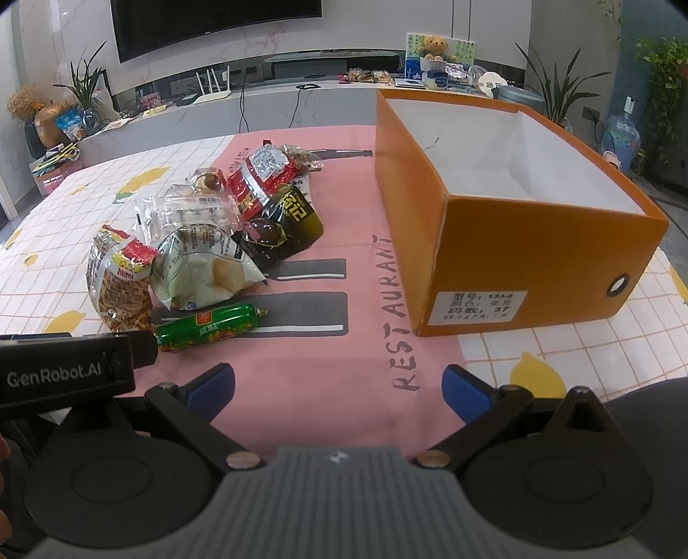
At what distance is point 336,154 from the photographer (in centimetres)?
45.7

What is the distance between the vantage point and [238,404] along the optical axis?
18.5cm

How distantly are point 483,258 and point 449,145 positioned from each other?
0.295m

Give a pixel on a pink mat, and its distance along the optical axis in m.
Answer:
[327,357], 0.211 m

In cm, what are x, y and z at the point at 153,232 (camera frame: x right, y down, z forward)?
(-17.2, -4.3, 25.5)

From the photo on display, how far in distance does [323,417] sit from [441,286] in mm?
104

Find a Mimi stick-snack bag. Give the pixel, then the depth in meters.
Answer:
(120, 282), 0.186 meters

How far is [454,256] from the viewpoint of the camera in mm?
168

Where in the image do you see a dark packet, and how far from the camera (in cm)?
(284, 223), 28.4 cm

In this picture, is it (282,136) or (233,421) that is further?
(282,136)

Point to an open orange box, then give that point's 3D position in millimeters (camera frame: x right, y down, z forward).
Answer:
[487,241], at (77, -21, 161)

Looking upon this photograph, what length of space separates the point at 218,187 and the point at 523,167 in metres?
0.402

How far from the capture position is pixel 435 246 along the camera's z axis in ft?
0.540

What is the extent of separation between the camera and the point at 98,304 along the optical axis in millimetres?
191

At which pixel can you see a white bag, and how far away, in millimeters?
[202,266], 221 millimeters

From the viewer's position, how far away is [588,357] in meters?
0.196

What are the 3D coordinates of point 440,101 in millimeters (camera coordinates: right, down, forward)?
(123, -228, 357)

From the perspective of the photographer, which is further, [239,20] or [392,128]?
[239,20]

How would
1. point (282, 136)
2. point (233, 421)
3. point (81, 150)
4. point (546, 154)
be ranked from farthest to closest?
point (81, 150) > point (282, 136) > point (546, 154) > point (233, 421)

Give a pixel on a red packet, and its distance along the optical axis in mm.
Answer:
[258,176], 329 mm

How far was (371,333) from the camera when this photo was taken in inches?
8.80

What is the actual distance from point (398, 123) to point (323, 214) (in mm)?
134

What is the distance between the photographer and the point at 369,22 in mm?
1270
